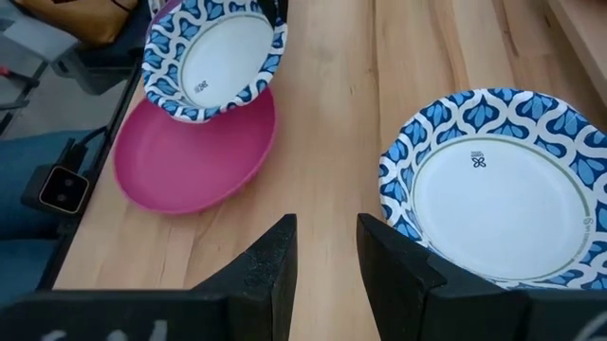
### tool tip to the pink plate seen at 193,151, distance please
28.6 cm.

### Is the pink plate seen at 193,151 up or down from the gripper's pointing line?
Down.

